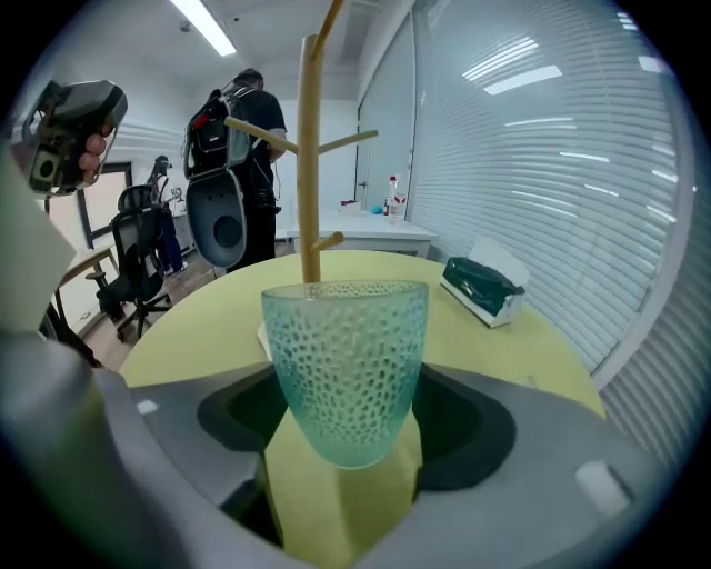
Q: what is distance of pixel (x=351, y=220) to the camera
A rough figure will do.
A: Pixel (x=351, y=220) sits about 82 cm away.
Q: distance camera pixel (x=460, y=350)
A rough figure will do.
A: 21 cm.
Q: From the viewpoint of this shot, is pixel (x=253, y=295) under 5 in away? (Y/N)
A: N.
